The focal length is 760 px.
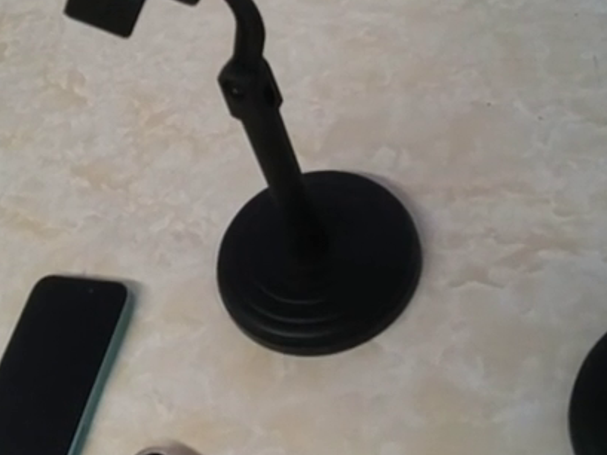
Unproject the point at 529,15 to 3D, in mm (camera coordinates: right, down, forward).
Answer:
(153, -142, 495)

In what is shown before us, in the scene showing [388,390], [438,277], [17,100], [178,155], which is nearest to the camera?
[388,390]

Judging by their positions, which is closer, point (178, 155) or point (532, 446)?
point (532, 446)

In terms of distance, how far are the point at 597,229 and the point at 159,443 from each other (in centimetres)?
25.5

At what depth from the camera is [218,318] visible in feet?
1.356

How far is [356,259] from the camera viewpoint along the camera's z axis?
1.301 ft

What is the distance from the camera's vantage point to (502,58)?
478 millimetres

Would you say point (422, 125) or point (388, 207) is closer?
point (388, 207)

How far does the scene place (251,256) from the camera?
413 mm

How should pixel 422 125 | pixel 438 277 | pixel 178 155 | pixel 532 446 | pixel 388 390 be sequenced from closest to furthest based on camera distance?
pixel 532 446
pixel 388 390
pixel 438 277
pixel 422 125
pixel 178 155

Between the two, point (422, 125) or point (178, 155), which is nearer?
point (422, 125)

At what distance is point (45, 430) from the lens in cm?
38.5

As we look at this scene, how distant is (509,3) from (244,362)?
0.304 meters

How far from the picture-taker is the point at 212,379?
0.392 metres

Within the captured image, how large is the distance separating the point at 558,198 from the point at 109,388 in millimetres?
268

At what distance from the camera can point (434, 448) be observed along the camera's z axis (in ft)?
1.138

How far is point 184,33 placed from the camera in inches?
22.35

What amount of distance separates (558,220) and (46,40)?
43.8 centimetres

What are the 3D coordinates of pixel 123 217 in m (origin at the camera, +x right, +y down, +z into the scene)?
(-0.114, -0.006, 0.472)

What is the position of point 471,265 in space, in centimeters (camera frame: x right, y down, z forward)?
(8.8, 2.0, 39.8)

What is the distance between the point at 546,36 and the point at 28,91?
389 millimetres

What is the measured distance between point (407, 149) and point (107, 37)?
28.0 centimetres

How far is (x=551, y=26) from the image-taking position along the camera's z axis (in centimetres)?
48.5
